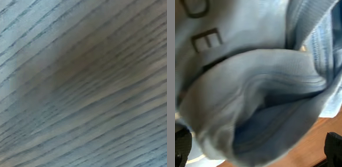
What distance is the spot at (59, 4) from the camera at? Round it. roughly 0.21 m
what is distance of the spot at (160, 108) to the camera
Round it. roughly 0.23 m
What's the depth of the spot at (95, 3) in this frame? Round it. roughly 0.21 m
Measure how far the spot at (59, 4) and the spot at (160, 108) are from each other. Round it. roughly 0.11 m
